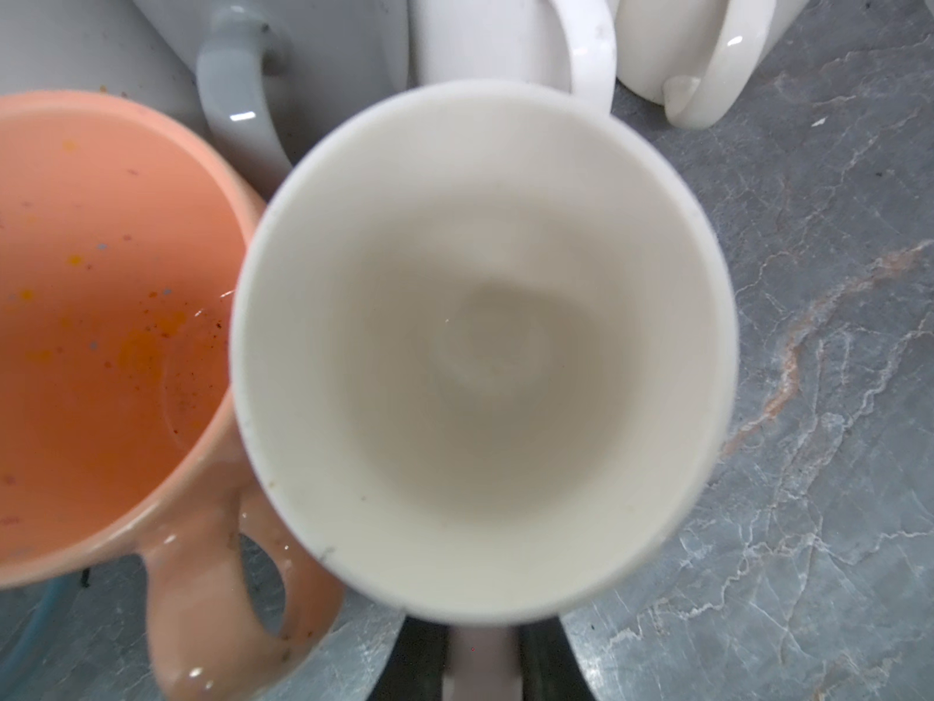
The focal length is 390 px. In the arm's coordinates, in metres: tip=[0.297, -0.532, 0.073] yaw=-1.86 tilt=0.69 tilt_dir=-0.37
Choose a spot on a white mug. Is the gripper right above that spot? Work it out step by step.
White mug: pixel (693, 47)
Spot straight below the gripper: (483, 572)
Error right in the image ≈ 0.086 m
Error up in the image ≈ 0.172 m
Image right, in the arm's axes = (cos(yaw), sin(yaw)) = (cos(-1.86), sin(-1.86)) = (-0.285, -0.958)
Image up, in the arm's axes = (-sin(yaw), cos(yaw)) = (0.958, -0.285)
Move = error right * image right + error up * image up = 0.086 * (-0.285, -0.958) + 0.172 * (0.958, -0.285) = (0.140, -0.131) m
Target = tip + move = (0.297, -0.532) + (0.140, -0.131) = (0.437, -0.663) m
Distance to move = sqrt(0.140^2 + (-0.131)^2) = 0.192 m
Lined up (within 0.02 m)? 0.192 >= 0.02, so no
